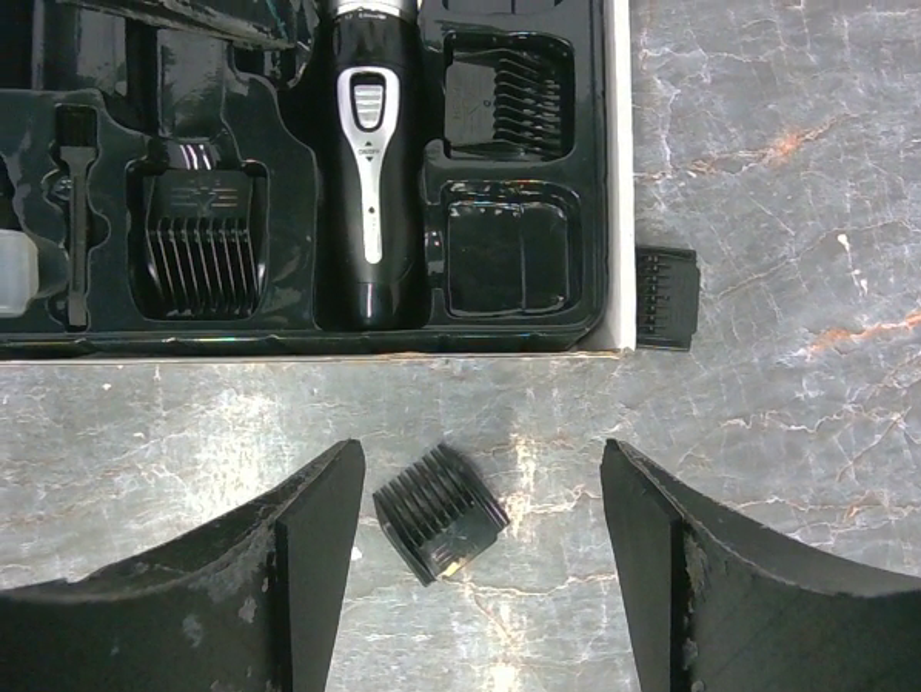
Looking at this frame, how far are the fingertips from the small brush at column 73, row 119? I need it in mm. Tell me briefly. Answer: From the fingertips, the distance to the small brush at column 73, row 119 comes to 206mm.
